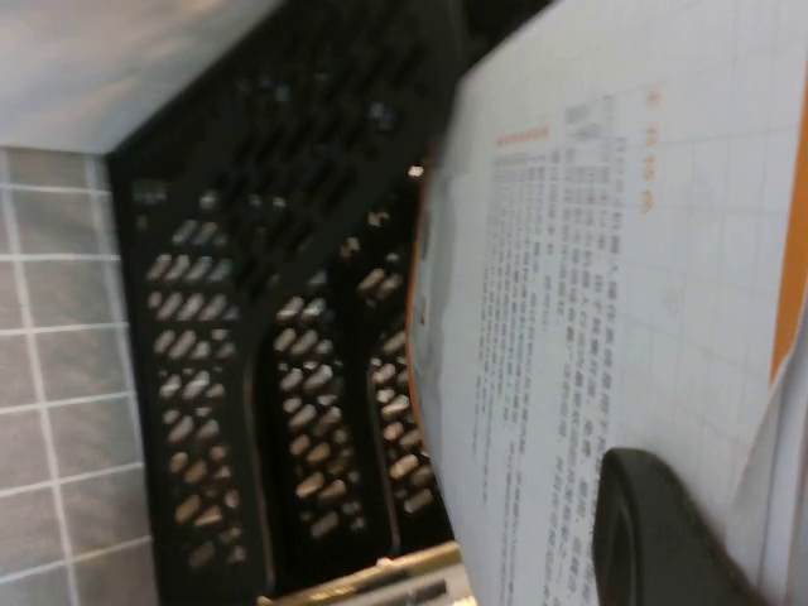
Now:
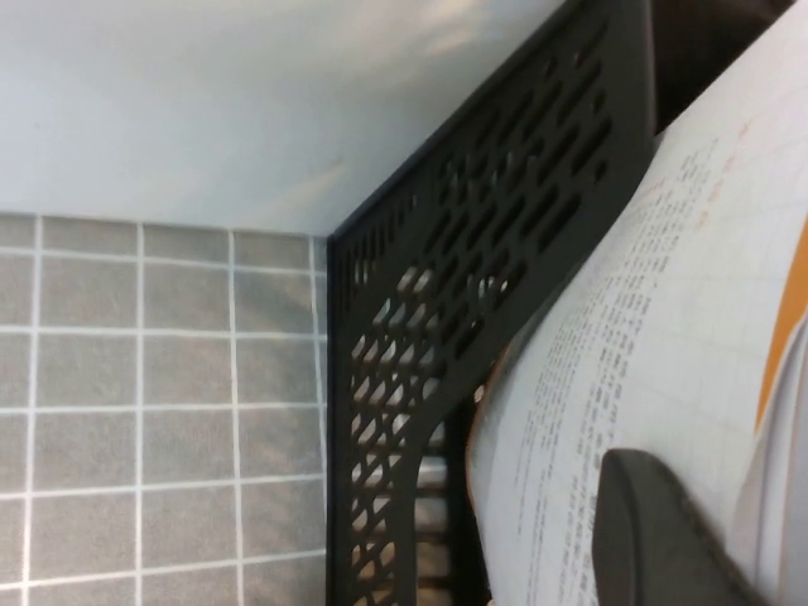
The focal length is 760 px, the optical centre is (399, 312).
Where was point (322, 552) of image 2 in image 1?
[138, 464]
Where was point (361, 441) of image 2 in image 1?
[174, 355]
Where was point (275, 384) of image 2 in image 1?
[70, 306]
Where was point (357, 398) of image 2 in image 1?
[162, 315]
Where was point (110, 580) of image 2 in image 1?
out of view
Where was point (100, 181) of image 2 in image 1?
out of view
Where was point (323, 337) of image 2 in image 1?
[115, 257]
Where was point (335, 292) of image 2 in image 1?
[123, 210]
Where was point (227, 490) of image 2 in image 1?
[34, 414]
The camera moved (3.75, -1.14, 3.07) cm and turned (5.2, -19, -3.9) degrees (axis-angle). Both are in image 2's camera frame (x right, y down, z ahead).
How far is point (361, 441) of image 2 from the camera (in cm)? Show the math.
Match in image 1: (174, 355)
Lens distortion: small
Corrected for the turn = (174, 355) rotated by (-5.2, 19, 3.9) degrees = (427, 416)
Shift in x = 427 − 361 = 66 px
Pixels from centre = 427 − 399 = 28 px
Depth = (focal length × move right − pixels from centre × move ahead) / shift = (760 × 3.75 − 28 × 3.07) / 66 = (2850 − 85.96) / 66 = 2764.04 / 66 = 41.9 cm
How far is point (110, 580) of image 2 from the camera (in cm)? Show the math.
Match in image 1: out of view, so can't triangulate
Depth ≈ 38.5 cm
